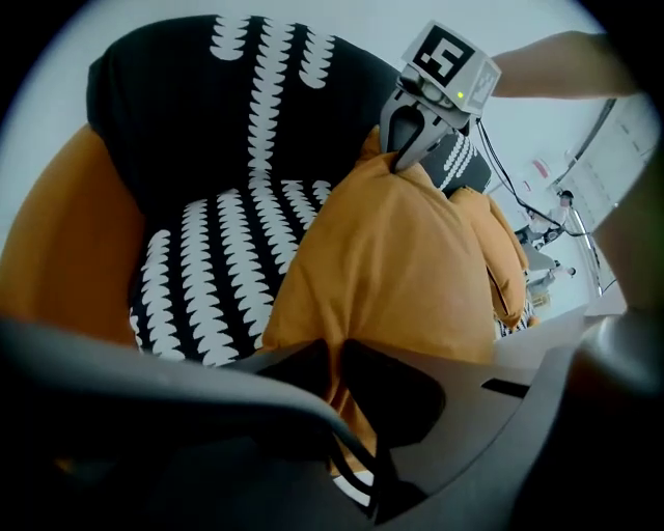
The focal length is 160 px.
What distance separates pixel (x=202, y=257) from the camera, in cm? 19.5 cm.
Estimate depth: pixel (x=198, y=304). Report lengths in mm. 164 mm.
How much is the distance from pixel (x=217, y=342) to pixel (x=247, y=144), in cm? 29.4 cm.
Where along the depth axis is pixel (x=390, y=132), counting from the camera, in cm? 17.9 cm.
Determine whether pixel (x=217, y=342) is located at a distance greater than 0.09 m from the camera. Yes.
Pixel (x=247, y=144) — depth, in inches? 7.9 in.
